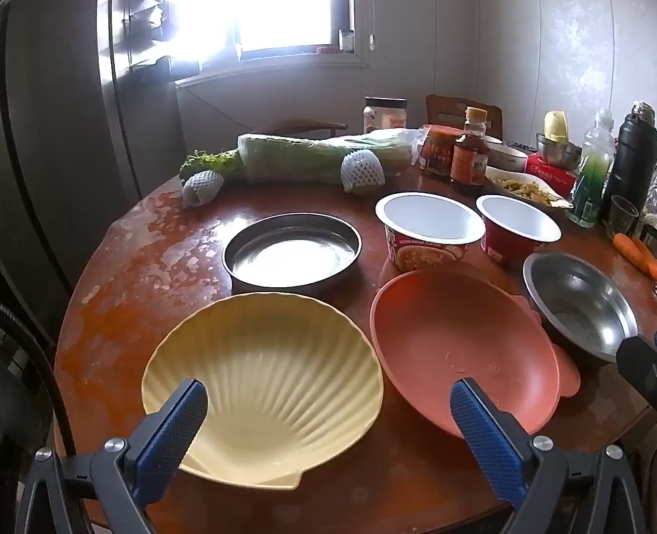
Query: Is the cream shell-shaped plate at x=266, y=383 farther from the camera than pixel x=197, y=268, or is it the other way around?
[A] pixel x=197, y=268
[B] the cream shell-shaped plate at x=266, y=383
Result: A
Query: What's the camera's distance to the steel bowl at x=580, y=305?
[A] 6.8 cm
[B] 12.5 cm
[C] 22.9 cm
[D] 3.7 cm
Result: C
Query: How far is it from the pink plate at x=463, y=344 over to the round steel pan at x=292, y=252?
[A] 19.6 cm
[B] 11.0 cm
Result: A
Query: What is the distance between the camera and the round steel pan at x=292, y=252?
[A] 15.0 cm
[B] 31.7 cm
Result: B
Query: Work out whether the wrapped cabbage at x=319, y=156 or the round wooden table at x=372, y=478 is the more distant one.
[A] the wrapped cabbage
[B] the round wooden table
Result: A
